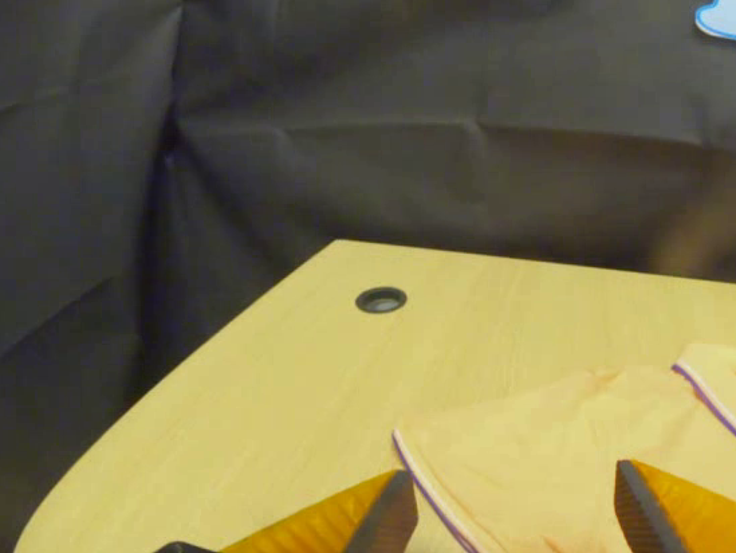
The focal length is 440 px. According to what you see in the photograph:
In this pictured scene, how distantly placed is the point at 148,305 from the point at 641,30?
0.952 metres

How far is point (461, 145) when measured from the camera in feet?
1.717

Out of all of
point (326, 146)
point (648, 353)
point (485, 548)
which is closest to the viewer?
point (485, 548)

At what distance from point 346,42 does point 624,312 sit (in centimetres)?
54.2

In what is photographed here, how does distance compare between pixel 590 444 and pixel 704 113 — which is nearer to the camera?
pixel 590 444

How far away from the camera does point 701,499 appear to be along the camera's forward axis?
8.1 centimetres

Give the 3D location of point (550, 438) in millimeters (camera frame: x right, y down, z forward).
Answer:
(116, 127, 252)

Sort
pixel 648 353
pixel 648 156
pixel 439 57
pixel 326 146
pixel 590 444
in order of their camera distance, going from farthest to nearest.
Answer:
pixel 326 146
pixel 439 57
pixel 648 156
pixel 648 353
pixel 590 444

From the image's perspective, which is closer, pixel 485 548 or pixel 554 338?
pixel 485 548

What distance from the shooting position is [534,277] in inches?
18.86

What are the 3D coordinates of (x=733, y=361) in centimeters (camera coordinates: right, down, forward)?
(30.3, 8.7, 25.9)

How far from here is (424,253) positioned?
57.9 cm

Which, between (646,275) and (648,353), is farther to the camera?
(646,275)

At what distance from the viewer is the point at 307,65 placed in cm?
57.0

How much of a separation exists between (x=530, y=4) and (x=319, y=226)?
1.554 ft

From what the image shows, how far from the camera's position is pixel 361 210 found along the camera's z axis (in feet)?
2.085

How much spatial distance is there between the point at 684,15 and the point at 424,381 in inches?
21.76

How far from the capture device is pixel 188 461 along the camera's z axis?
275mm

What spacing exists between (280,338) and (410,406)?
0.167 meters

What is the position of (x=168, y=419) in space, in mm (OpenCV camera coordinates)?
(-180, 130, 320)

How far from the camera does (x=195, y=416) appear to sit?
323 mm

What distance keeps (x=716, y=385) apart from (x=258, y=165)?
70.7 centimetres

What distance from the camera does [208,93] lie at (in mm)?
667
